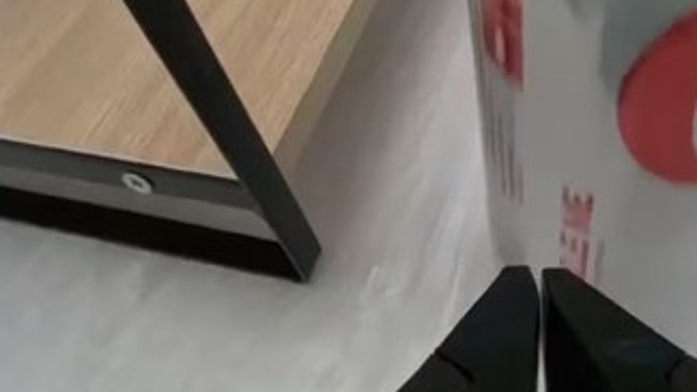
Query: Range to the shelf seen at 188,23?
Result: 13.8 cm
Query: how about the spot at 39,113, is it farther than 40 cm from the camera
(Y/N)
Result: N
Query: Out of the spot at 442,212 and the spot at 549,18, which one is the farther away?
Result: the spot at 442,212
Query: The spot at 267,248 — depth?
Result: 21.7 cm
Query: What's the length of the vector from the spot at 267,248 to the shelf seen at 188,23?
Result: 9.3 cm
Query: How far is the spot at 183,68 from where the picture was taken?
Result: 14.3 cm
Query: How far does the spot at 394,100 lie from the point of view of this shot?
Result: 24.3 cm
Query: Let me know the depth of the spot at 450,63.
Result: 24.8 cm
